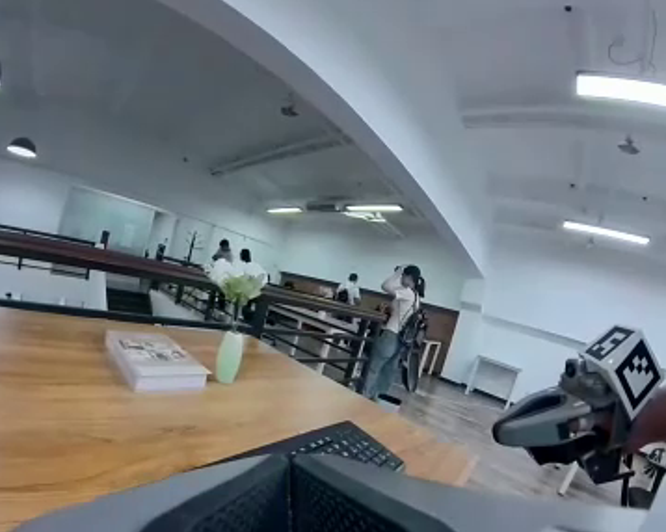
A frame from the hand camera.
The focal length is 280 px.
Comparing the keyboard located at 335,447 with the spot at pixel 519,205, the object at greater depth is the spot at pixel 519,205.
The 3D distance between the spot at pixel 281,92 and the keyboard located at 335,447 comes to 3.92 m.
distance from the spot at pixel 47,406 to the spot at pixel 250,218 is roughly 6.33 m
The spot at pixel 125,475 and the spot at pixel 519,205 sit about 5.68 m from each other.
